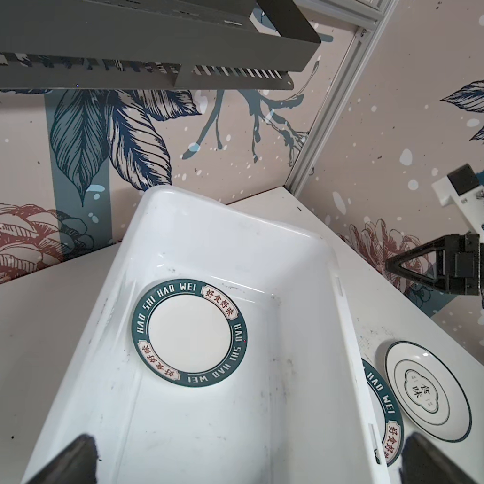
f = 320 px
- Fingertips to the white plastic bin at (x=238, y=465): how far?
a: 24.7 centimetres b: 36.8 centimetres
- b
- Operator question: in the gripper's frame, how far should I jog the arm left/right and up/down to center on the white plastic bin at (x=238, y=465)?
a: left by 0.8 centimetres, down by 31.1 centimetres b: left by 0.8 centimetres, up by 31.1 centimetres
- a
